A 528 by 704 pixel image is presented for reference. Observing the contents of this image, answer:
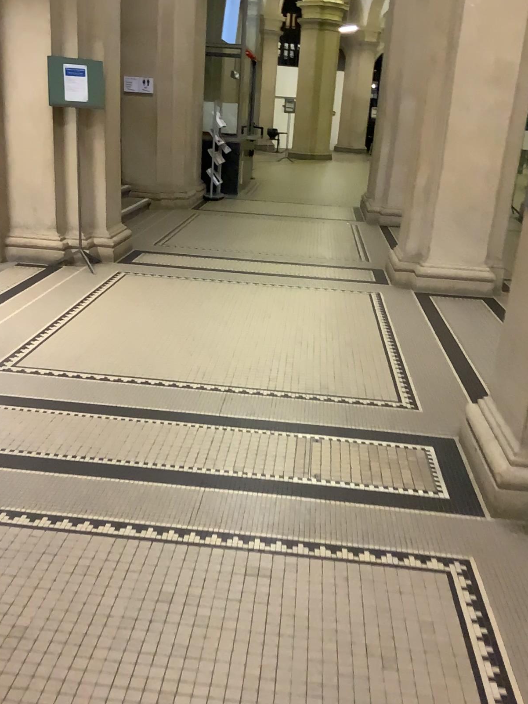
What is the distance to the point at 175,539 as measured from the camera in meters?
2.54

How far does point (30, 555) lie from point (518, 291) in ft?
7.26

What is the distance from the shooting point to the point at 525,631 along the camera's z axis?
87.6 inches

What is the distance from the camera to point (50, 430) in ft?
10.9

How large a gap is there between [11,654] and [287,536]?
1044mm

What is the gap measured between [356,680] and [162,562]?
0.77m

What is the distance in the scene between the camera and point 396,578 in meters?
2.43

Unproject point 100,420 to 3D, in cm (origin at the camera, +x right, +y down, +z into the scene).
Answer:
(-81, 34, 345)

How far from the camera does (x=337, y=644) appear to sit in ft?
6.94

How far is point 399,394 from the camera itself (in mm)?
4017

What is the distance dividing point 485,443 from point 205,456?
1239 mm

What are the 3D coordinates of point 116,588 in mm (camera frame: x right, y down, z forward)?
(-477, 766, 2276)

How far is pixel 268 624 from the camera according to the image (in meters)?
2.18

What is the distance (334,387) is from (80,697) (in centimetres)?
247

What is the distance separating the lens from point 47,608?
2164mm

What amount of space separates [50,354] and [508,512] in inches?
108

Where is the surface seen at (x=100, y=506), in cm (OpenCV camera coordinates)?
(-64, 60, 273)

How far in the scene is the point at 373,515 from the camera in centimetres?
282
